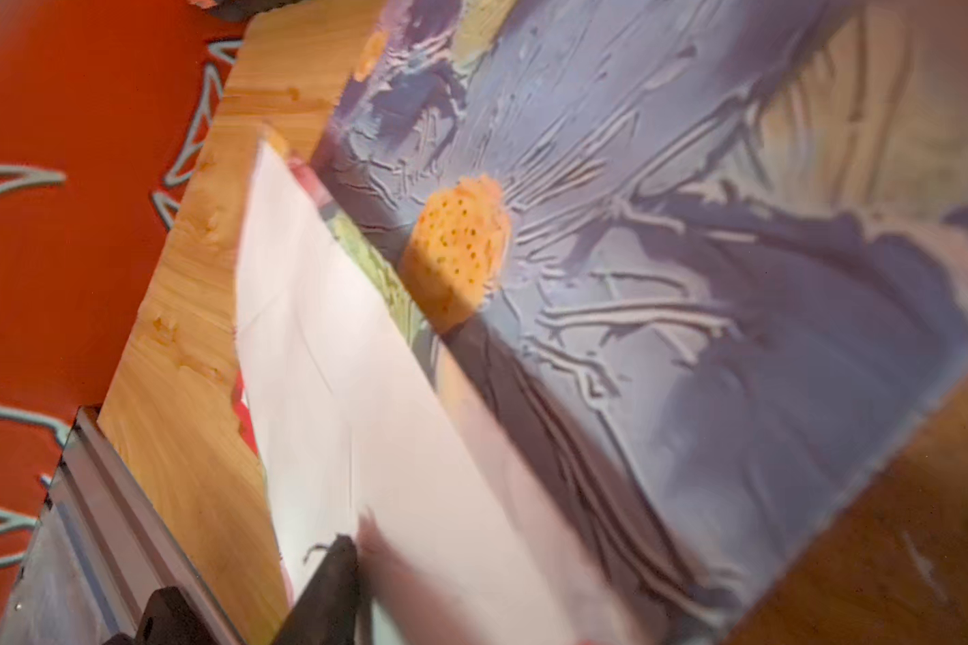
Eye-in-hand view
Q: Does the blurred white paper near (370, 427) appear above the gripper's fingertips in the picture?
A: yes
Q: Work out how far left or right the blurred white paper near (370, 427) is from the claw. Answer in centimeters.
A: 1.7 cm to the left
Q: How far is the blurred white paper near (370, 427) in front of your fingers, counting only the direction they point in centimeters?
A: 1.5 cm
